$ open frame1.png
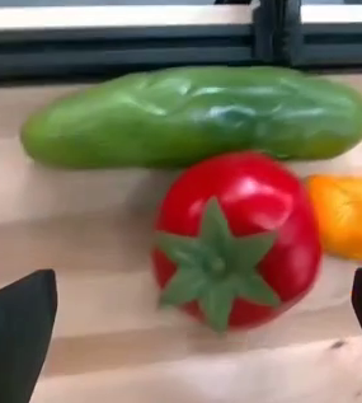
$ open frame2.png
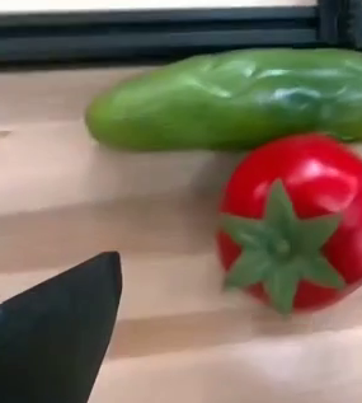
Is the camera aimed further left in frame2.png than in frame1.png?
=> Yes.
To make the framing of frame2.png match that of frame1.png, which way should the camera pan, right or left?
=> Right.
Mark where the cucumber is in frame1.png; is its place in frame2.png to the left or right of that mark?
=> Right.
